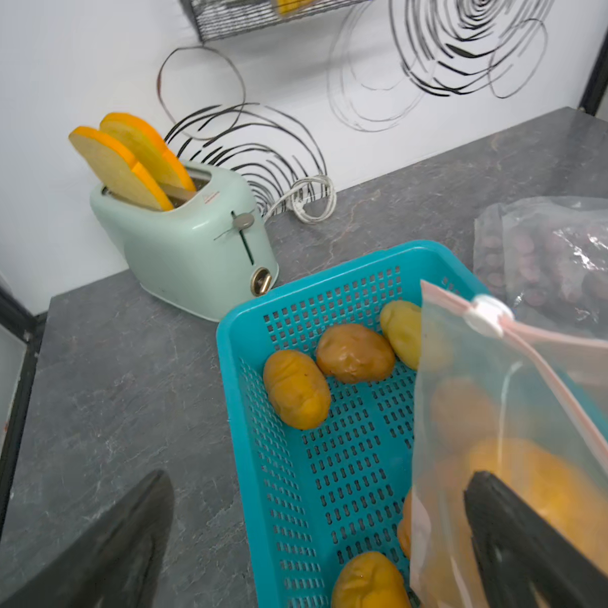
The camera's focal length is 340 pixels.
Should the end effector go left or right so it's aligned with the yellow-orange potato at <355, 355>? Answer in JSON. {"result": "right"}
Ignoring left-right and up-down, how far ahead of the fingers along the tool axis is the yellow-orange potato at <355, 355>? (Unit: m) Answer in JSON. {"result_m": 0.238}
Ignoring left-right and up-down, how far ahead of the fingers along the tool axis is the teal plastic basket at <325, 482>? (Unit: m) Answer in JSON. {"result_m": 0.170}
